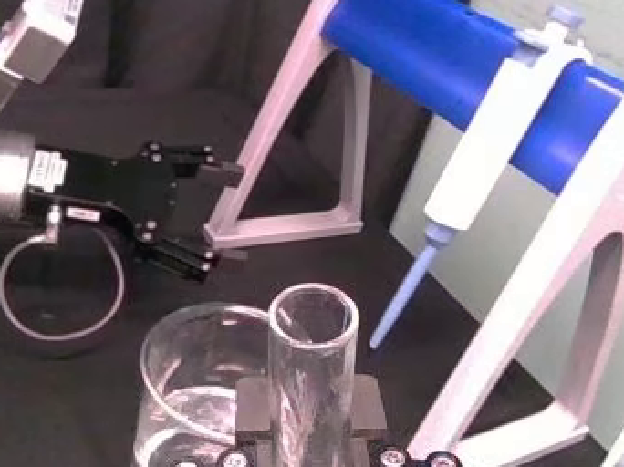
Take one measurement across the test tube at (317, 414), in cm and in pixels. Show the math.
True size ≈ 1.5 cm
Endpoints: (270, 414), (349, 414)
Apparent size = 349 − 270 = 79 px
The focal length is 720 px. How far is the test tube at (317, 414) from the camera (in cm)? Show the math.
Distance from the camera = focal length × true size / apparent size = 720 × 1.5 / 79 = 13.7 cm
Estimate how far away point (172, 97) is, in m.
0.933
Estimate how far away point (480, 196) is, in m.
0.416
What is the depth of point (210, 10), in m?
0.927
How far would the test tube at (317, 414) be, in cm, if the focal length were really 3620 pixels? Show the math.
Distance from the camera = focal length × true size / apparent size = 3620 × 1.5 / 79 = 68.7 cm
